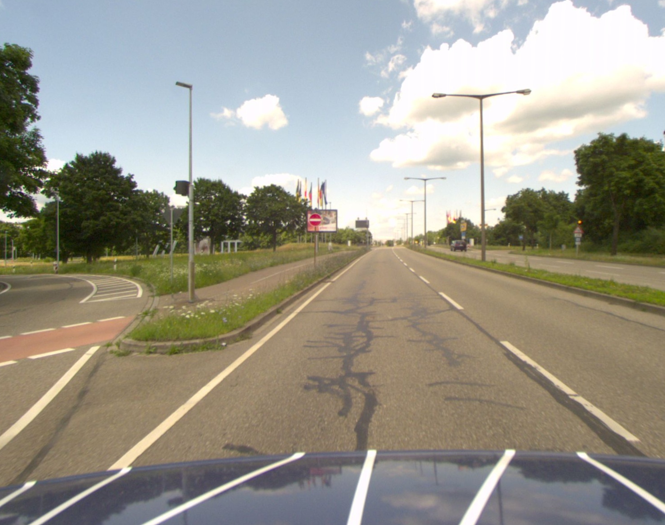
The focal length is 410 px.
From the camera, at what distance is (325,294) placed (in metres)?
13.6

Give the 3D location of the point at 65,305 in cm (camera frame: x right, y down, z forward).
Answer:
(-871, 139, 1461)

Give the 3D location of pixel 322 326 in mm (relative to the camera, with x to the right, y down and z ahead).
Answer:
(-151, 1287, 8400)

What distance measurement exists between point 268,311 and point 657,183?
103ft

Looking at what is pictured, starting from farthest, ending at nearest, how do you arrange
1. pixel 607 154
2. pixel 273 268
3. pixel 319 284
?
pixel 607 154
pixel 273 268
pixel 319 284

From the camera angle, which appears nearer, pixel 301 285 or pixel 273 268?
pixel 301 285

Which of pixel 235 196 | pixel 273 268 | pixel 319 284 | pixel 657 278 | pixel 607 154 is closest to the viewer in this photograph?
pixel 319 284

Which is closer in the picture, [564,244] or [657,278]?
[657,278]

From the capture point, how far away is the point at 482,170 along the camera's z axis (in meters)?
22.7

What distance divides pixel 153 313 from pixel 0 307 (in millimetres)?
7422

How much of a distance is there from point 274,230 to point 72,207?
30.1m

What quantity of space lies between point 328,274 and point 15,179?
699 inches

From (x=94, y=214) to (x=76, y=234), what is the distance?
12.9 ft

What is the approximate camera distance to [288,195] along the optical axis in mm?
77581

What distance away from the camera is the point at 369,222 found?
7770 cm

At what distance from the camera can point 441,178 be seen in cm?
5402

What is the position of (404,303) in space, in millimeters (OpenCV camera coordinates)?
(2058, 1131, 11163)

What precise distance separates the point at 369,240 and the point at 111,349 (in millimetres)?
71281

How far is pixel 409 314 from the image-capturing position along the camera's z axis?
9.46 metres

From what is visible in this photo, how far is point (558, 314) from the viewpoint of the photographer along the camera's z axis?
28.5ft

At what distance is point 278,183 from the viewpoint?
76.7 metres

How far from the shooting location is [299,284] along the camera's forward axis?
1275cm

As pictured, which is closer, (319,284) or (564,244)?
(319,284)
